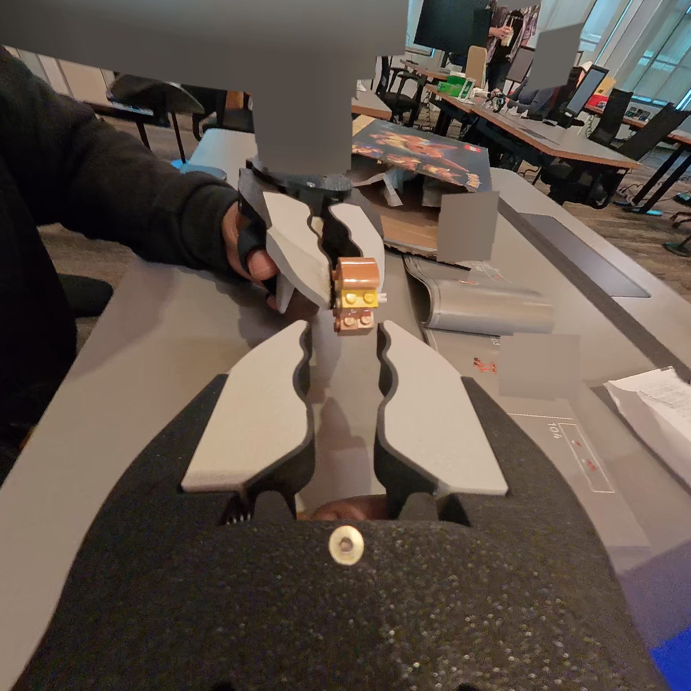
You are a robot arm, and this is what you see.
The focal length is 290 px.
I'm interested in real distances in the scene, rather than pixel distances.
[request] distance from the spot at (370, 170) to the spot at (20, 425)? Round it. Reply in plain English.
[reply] The distance of the spot at (370, 170) from the spot at (20, 425) is about 51 cm.
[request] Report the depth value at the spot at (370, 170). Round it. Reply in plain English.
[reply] Measured from the camera, the spot at (370, 170) is 47 cm away.
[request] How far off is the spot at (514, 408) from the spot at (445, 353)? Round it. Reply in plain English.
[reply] The spot at (445, 353) and the spot at (514, 408) sit about 7 cm from each other.
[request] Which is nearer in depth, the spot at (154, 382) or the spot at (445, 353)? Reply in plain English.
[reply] From the camera's viewpoint, the closer of the spot at (154, 382) and the spot at (445, 353) is the spot at (154, 382).
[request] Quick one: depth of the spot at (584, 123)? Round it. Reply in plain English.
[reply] The camera sees the spot at (584, 123) at a depth of 418 cm.
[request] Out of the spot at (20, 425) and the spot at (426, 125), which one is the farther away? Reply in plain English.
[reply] Of the spot at (20, 425) and the spot at (426, 125), the more distant from the viewpoint is the spot at (426, 125).
